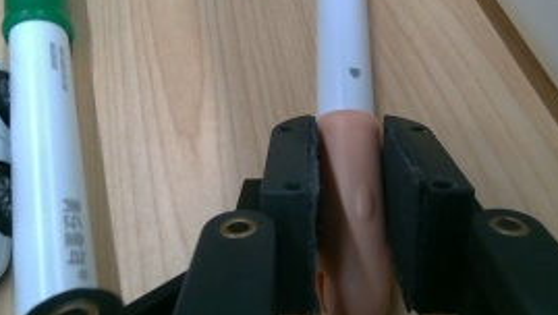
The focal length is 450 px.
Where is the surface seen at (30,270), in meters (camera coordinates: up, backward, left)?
(-0.022, -0.094, 0.049)

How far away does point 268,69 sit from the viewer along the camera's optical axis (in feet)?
0.425

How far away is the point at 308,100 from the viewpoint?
4.85 inches

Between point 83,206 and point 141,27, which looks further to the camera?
point 141,27

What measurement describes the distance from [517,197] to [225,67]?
8.6cm

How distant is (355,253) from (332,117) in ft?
0.092

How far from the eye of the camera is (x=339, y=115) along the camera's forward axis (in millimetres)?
92

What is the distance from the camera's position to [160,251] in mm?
109

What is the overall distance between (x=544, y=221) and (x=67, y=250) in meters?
0.107

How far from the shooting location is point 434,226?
0.070 metres

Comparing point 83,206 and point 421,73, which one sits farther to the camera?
point 421,73

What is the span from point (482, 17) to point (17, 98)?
0.432ft

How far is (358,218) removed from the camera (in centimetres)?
8.4

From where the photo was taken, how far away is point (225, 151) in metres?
0.119

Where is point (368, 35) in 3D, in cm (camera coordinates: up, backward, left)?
(3.3, -12.0, -2.4)

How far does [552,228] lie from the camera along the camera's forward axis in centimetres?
10.5
